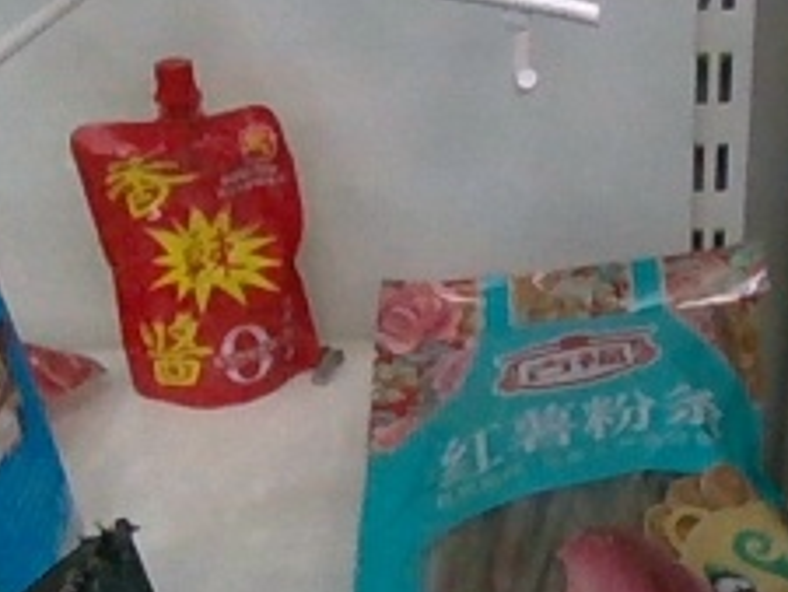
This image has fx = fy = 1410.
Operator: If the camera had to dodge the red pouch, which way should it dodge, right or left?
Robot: Right
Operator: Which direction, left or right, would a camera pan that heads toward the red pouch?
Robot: Left
